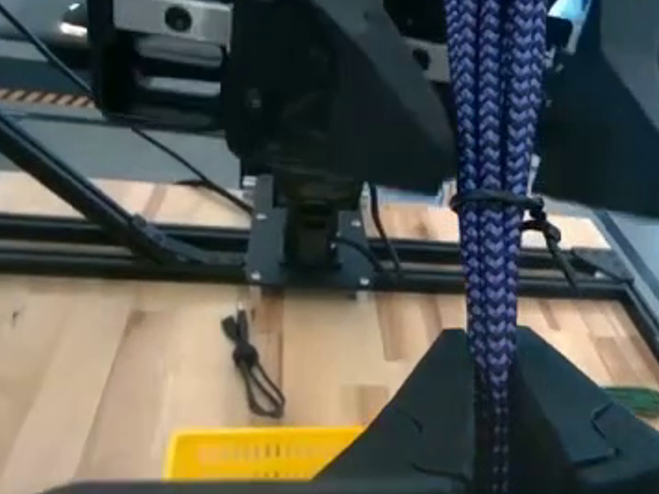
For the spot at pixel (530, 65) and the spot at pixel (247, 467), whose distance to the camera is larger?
spot at pixel (247, 467)
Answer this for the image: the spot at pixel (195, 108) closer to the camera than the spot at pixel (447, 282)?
Yep
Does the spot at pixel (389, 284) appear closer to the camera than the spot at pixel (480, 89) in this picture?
Nope
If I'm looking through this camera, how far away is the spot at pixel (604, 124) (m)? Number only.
0.133
